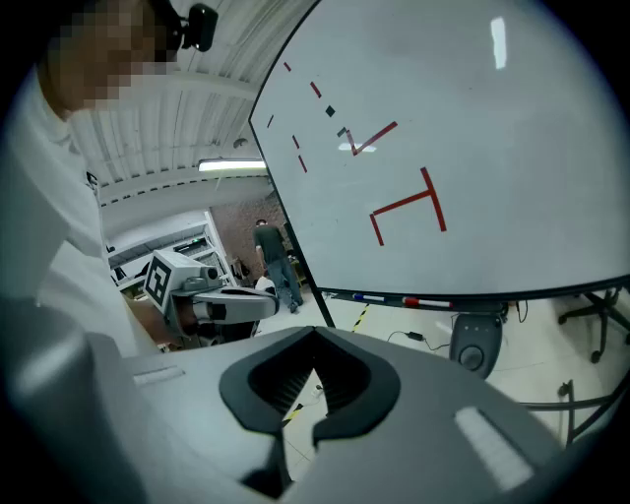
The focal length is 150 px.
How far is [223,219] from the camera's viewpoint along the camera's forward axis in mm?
4836

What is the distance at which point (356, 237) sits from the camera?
1.290 ft

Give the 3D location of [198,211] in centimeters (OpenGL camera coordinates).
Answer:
(-283.4, 98.1, -294.7)

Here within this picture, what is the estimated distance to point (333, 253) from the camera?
0.489m

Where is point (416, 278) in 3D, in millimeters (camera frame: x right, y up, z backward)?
(229, -60, -301)

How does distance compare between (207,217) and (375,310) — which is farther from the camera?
(207,217)

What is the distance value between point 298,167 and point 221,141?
8.375ft

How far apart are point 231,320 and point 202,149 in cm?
298.1

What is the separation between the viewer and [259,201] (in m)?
4.447

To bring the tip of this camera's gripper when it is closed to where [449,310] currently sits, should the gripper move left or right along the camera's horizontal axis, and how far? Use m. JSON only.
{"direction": "right", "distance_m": 0.270}

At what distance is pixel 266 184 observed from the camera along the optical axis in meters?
3.760

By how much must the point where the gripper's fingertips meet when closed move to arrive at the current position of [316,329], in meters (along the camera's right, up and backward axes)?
(0.007, -0.003, 0.006)

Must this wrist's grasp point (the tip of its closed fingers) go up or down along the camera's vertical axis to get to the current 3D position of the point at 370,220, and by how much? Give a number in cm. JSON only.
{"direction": "up", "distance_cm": 12.8}

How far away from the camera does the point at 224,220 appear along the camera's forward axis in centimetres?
485.8

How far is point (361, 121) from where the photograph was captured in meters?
0.252

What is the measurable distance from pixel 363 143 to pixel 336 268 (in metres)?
0.376

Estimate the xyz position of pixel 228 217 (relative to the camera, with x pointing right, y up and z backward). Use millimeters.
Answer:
(-3161, 1261, -4829)

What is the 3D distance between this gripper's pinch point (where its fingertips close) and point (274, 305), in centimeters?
7.8

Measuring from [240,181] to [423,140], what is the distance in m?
3.950

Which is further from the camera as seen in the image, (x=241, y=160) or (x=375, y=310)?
(x=241, y=160)

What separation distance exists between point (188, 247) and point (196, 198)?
1.123 metres

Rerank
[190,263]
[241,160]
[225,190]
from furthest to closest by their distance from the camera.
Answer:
[225,190] → [241,160] → [190,263]

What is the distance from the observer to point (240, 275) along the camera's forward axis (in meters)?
6.049

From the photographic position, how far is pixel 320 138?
347 mm

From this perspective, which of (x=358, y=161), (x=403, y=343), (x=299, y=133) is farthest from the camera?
(x=403, y=343)

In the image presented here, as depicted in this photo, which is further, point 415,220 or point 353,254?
point 353,254

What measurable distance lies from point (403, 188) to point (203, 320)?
392 mm
